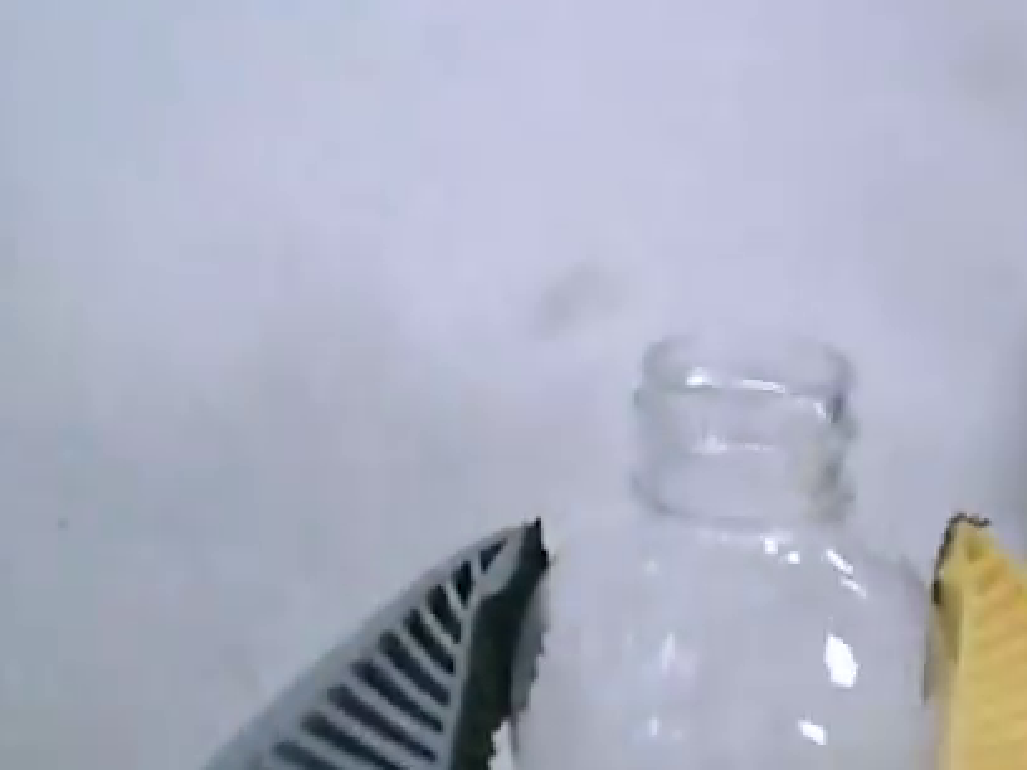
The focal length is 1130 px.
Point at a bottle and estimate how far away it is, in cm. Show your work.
Location: (726, 720)
Endpoints: (540, 659), (925, 666)
Span in pixels = sqrt((925 - 540)^2 + (666 - 659)^2) = 385 px
Real span ≈ 3.8 cm
Distance = focal length * real span / span in pixels = 1130 * 3.8 / 385 = 11.2 cm
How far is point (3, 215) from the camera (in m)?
0.23
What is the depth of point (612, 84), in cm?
26.8
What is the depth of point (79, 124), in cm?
23.8
